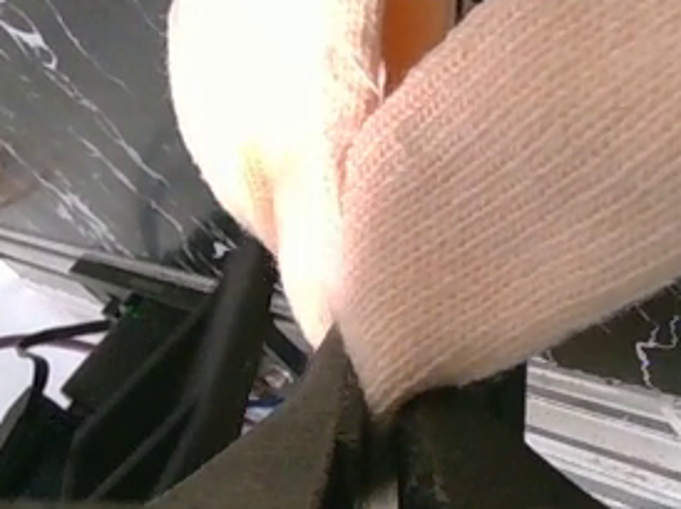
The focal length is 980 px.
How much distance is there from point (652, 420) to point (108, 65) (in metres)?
0.185

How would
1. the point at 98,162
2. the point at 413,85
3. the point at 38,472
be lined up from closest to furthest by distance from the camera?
the point at 413,85 < the point at 98,162 < the point at 38,472

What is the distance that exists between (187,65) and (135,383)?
8.5 centimetres

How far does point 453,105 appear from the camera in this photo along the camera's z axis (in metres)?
0.104

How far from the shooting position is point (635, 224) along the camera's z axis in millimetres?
101

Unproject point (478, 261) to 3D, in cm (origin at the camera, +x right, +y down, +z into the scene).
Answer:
(1.5, 0.1, 10.8)

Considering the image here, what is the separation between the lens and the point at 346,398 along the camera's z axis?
0.107 m

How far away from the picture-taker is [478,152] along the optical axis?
10.4 centimetres

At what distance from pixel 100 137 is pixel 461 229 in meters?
0.269

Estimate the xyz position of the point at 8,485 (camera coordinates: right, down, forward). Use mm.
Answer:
(-140, 97, 426)

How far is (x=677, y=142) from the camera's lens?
0.096 meters

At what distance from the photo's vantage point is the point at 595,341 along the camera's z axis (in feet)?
0.783

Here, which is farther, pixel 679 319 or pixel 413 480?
pixel 679 319

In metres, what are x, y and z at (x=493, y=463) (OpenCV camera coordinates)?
(0.014, 0.019, 0.088)

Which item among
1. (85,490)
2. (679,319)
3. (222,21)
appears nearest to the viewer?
(222,21)

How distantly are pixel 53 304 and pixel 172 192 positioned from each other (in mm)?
452

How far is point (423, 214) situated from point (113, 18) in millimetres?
175

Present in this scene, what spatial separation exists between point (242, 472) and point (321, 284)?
49 millimetres

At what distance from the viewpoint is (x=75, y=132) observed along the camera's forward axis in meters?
0.369

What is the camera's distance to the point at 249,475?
0.282 feet

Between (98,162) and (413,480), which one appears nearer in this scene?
(413,480)

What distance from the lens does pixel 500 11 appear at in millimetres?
101
